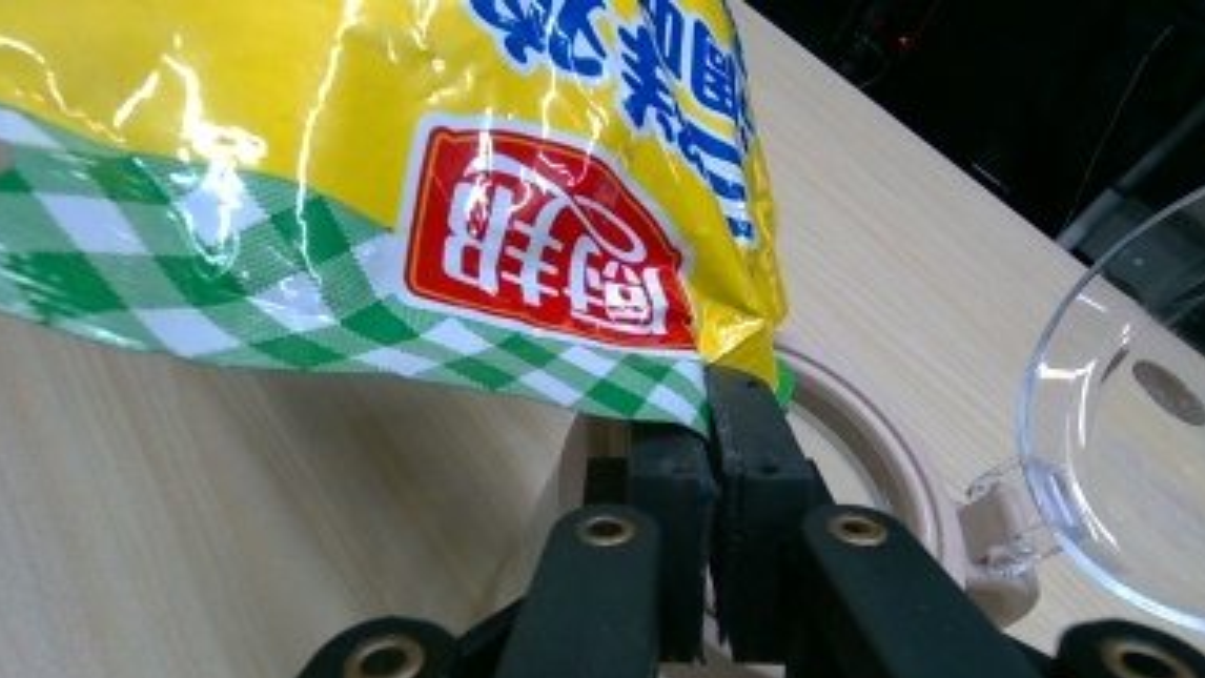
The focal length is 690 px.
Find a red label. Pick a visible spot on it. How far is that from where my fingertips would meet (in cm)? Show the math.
Where the fingertips would meet: pixel (686, 431), depth ≈ 11.2 cm
Red label: pixel (544, 250), depth ≈ 8.5 cm
Forward = object depth - fingertip depth = 8.5 - 11.2 = -2.7 cm
Right of the fingertips ≈ -2.0 cm
Down from the fingertips ≈ -2.4 cm
Distance = sqrt(forward^2 + right^2 + down^2) = sqrt((-2.7)^2 + (-2.0)^2 + (-2.4)^2) = 4.1 cm
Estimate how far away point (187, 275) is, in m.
0.065
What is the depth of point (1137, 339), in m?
0.133
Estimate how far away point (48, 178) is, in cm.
5.9
